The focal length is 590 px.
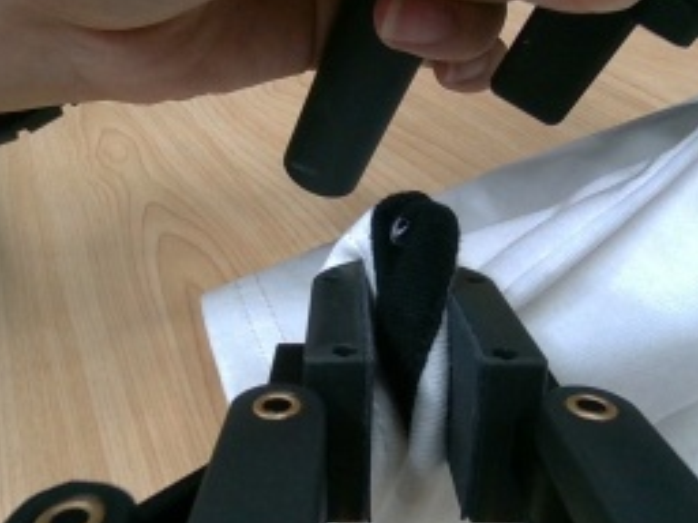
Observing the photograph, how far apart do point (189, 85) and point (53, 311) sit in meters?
0.145

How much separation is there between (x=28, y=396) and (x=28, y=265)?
80 millimetres

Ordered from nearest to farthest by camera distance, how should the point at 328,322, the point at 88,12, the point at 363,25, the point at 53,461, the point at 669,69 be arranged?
the point at 328,322
the point at 88,12
the point at 363,25
the point at 53,461
the point at 669,69

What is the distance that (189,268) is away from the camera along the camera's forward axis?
0.240 metres

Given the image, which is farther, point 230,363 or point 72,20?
point 230,363

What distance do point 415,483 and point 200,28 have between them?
0.101 m

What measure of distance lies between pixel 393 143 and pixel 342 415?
0.216 meters

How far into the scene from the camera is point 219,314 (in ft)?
0.658

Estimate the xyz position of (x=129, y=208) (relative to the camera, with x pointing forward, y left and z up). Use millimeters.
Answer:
(282, 105, 25)

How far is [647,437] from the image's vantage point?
0.206 ft

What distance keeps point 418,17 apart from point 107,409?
0.155 meters

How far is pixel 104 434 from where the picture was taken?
0.187 m

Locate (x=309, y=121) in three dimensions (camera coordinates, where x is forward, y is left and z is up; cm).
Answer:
(15.6, 1.0, 3.7)

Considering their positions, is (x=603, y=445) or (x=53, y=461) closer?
(x=603, y=445)

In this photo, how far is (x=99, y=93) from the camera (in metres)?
0.131

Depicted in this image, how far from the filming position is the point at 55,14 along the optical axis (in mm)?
110

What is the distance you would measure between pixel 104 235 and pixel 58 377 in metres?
0.081

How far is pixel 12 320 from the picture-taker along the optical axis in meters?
0.239

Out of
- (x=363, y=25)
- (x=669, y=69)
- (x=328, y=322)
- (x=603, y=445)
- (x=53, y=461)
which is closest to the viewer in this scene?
(x=603, y=445)

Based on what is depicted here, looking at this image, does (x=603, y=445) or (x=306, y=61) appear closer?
(x=603, y=445)

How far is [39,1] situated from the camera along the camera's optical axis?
0.351 ft

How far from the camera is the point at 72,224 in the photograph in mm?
282

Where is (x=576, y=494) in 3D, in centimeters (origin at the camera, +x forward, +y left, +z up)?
(5.9, -2.3, -2.3)
